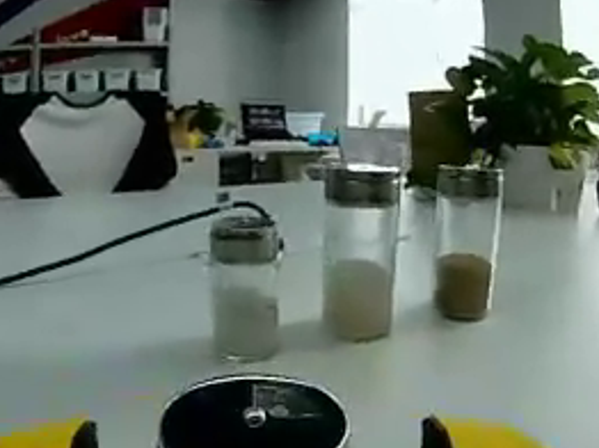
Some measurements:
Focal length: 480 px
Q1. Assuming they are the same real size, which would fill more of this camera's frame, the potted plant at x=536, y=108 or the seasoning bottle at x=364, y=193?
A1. the seasoning bottle

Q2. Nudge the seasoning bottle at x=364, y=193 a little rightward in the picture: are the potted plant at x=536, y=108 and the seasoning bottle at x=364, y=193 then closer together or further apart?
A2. closer together

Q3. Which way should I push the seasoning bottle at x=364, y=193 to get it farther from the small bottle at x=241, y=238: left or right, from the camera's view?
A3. right

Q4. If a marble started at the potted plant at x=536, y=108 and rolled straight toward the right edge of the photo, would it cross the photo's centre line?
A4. no

